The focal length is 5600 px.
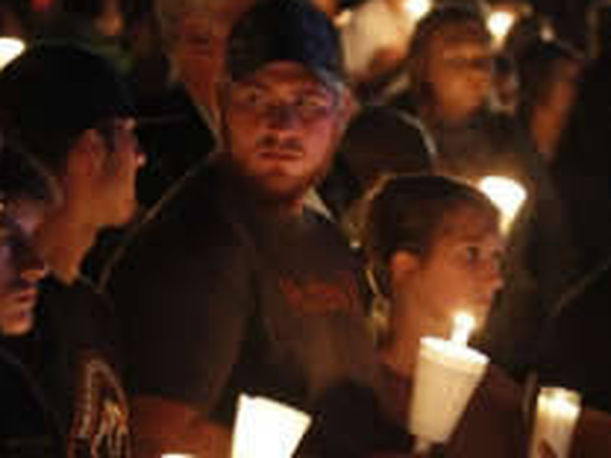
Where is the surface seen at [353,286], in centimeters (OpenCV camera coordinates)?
(8, 10, 972)

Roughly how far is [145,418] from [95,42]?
9638mm

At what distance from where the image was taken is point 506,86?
1836 cm

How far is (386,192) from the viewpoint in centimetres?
1073

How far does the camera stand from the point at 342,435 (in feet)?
31.2

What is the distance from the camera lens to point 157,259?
9.37m

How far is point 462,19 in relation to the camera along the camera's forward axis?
53.9ft

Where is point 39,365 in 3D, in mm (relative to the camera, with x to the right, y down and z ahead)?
(-414, 213, 8752)

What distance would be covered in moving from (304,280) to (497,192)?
3.53 metres

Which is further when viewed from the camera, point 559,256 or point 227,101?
point 559,256

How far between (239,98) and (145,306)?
1.74ft

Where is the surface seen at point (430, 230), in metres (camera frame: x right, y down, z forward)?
(0.23, 0.00, 10.51)

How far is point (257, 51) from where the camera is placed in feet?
31.7

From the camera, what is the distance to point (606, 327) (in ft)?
35.3

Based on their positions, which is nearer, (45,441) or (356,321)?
(45,441)

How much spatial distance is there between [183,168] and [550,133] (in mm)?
6694

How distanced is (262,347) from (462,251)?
1.23m

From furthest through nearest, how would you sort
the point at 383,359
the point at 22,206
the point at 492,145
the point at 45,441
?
1. the point at 492,145
2. the point at 383,359
3. the point at 22,206
4. the point at 45,441

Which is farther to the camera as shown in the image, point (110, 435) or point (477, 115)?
point (477, 115)

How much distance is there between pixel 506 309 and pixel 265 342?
6.30 m

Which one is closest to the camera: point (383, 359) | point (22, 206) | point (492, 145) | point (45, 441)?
point (45, 441)

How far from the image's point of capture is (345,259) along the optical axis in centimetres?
982

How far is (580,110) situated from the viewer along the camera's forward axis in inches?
738
